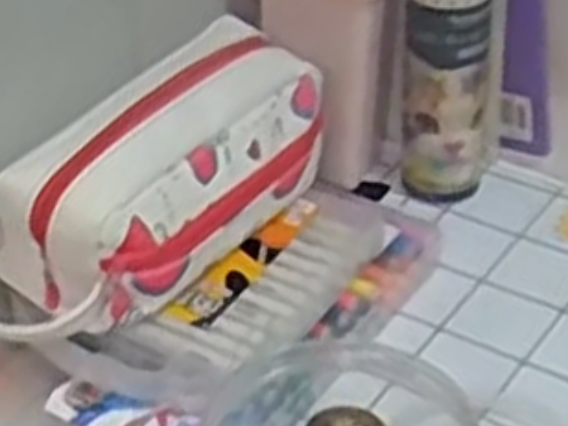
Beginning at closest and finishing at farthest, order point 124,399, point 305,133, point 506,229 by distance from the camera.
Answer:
point 124,399, point 305,133, point 506,229

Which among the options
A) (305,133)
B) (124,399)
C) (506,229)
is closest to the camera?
(124,399)

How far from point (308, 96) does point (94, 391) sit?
198mm

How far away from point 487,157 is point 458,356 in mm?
187

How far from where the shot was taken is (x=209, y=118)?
2.269ft

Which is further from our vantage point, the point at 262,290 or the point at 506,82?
the point at 506,82

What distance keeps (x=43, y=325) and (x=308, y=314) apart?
0.456 feet

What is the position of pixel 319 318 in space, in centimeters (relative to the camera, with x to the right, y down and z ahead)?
(1.9, 5.5, 72.4)

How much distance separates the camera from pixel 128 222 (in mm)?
645

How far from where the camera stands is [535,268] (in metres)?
0.807

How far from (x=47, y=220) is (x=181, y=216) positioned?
0.216 feet

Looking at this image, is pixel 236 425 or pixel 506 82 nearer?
pixel 236 425

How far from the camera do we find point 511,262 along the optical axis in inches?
32.01

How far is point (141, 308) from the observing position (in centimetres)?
67.6

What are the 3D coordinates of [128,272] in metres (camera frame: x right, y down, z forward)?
(-0.075, 0.029, 0.657)

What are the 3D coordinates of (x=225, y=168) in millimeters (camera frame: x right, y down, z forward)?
(-30, -23, 695)

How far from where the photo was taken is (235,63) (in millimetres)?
705

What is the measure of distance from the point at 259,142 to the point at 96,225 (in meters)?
0.116

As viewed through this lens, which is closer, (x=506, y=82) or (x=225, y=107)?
(x=225, y=107)

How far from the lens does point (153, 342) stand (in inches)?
26.92

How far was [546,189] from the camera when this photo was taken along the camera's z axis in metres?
0.880

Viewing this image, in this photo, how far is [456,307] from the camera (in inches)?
30.64

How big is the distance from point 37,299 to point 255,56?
0.171m
